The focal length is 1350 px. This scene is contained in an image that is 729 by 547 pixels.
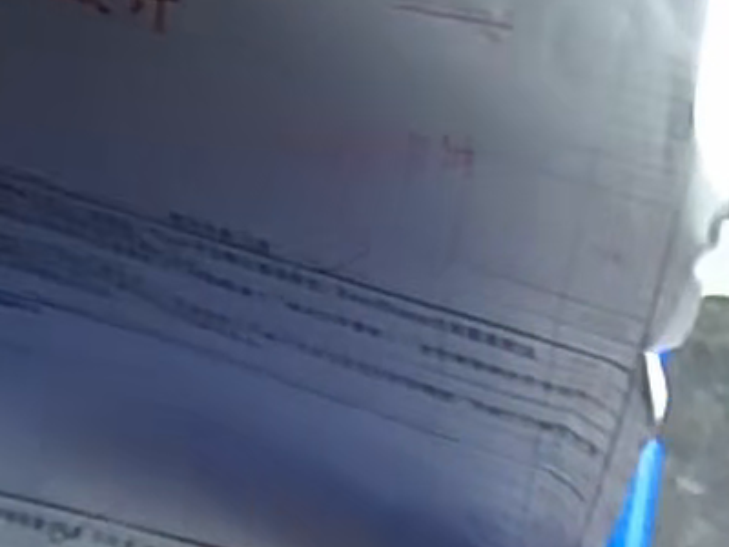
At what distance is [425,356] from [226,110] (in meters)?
0.055

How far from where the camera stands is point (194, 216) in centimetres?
23.9

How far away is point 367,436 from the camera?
279 millimetres

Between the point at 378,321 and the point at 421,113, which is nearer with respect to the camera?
the point at 421,113

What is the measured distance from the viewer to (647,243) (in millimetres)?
206

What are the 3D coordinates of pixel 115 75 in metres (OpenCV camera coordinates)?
(-0.042, -0.033, 0.229)

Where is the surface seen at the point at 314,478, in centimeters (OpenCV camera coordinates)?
(-1.0, 4.2, 27.9)

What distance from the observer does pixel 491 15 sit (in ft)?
0.669

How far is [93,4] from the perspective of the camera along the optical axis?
8.83 inches

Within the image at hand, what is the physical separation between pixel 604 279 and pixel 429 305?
0.033 m

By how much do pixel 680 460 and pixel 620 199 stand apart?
0.692 feet

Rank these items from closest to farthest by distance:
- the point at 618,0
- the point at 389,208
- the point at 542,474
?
the point at 618,0, the point at 389,208, the point at 542,474

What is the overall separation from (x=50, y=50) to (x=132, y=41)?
17 mm

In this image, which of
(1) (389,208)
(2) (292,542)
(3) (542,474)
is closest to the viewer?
(1) (389,208)

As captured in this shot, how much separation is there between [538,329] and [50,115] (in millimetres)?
93

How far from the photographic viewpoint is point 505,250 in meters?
0.216

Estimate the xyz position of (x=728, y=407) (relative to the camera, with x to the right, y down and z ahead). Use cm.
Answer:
(11.3, 4.2, 41.4)

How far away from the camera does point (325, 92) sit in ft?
0.708

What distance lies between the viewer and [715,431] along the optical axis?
0.408 m

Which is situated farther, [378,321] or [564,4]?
[378,321]

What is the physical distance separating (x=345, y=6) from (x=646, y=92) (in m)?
0.049

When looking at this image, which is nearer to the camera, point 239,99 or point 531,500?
point 239,99

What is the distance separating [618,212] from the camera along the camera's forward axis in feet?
0.674
